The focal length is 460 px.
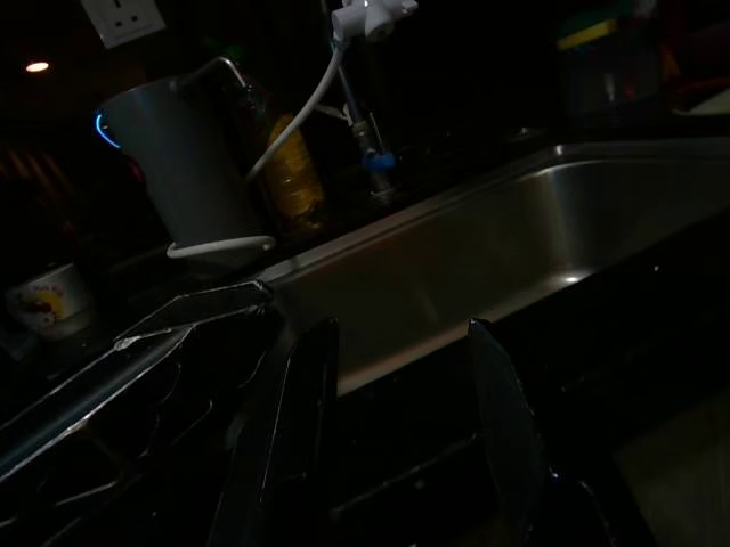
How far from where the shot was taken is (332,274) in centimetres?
60.9

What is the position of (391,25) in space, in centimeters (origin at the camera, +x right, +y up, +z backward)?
(3.1, 24.3, -46.9)

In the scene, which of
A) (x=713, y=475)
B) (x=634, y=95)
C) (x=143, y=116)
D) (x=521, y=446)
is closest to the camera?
(x=521, y=446)

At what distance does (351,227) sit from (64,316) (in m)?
0.384

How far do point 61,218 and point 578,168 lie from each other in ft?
2.363

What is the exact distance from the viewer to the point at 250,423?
0.242 feet

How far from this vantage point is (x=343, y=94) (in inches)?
24.51

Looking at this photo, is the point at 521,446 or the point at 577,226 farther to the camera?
the point at 577,226

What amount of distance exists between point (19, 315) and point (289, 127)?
1.340ft

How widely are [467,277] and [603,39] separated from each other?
15.58 inches

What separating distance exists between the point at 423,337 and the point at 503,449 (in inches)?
22.37

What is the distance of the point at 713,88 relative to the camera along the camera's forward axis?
544mm

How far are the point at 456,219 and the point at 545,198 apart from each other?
0.409 feet

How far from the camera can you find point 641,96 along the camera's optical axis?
67.3cm

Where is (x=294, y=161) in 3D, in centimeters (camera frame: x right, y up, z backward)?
(-9.2, 14.3, -63.8)

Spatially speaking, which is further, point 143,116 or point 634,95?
point 634,95

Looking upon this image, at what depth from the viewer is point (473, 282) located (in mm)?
651

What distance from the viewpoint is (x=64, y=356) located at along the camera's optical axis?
0.530 meters

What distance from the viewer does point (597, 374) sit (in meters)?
0.189

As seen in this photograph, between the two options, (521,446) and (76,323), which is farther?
(76,323)

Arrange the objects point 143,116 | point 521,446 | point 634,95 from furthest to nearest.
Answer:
point 634,95 > point 143,116 > point 521,446

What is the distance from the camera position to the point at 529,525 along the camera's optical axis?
0.068 meters

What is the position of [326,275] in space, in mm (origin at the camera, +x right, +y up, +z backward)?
(-46, -13, -607)
